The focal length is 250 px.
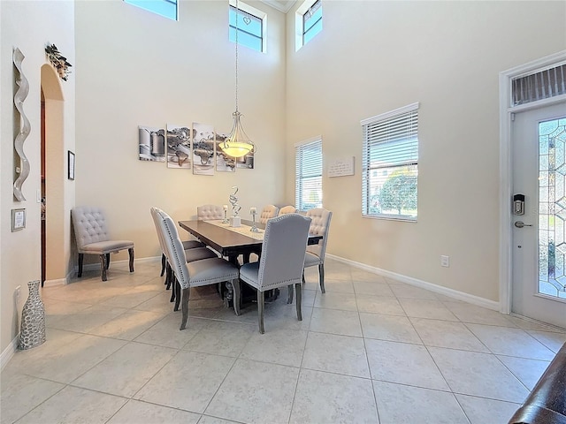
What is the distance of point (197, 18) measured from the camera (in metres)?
4.77

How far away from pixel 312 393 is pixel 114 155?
441 centimetres

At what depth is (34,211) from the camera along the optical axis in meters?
2.17

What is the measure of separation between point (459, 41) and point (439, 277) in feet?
8.81

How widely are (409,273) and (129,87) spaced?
5.19 metres

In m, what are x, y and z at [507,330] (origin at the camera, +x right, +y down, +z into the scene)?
(1.92, 1.02, 2.17)

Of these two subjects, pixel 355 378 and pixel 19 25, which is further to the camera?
pixel 19 25

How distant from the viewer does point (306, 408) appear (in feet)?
4.50

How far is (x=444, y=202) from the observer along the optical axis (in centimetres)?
296

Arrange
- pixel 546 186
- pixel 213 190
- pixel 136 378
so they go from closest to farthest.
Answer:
pixel 136 378
pixel 546 186
pixel 213 190

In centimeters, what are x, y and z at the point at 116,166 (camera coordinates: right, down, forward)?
(-273, -74, 414)

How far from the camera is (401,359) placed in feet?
5.89

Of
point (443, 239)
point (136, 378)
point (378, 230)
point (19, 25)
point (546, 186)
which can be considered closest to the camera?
point (136, 378)

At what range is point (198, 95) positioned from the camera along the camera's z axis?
4809 mm

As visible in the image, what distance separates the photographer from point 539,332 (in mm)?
2133

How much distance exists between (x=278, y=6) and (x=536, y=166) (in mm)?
5895

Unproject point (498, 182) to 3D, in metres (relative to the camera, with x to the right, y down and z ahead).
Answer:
(2.13, -0.29, 2.51)

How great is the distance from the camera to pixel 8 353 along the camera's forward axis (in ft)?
5.74

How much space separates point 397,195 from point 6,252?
3948mm

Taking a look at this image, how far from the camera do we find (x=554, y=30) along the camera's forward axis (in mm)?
2146

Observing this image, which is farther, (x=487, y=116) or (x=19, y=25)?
(x=487, y=116)

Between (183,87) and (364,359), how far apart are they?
16.5 ft

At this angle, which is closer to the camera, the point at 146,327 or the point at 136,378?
the point at 136,378
